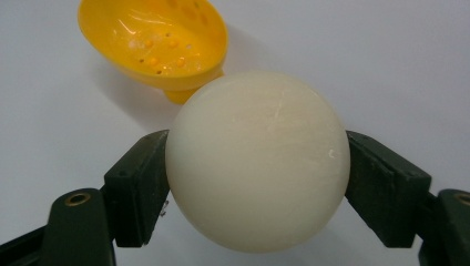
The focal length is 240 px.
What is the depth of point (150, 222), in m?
0.073
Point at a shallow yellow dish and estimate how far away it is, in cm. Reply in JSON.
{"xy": [161, 38], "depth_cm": 19.5}
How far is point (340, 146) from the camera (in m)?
0.083
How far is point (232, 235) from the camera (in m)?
0.078
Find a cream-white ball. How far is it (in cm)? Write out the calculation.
Pixel: (258, 146)
Endpoints: (166, 161), (348, 161)
Span in the image = 348 - 166 = 182 px
True span ~ 6.3 cm
Distance from the camera = focal length * true span / span in the image = 240 * 6.3 / 182 = 8.3 cm
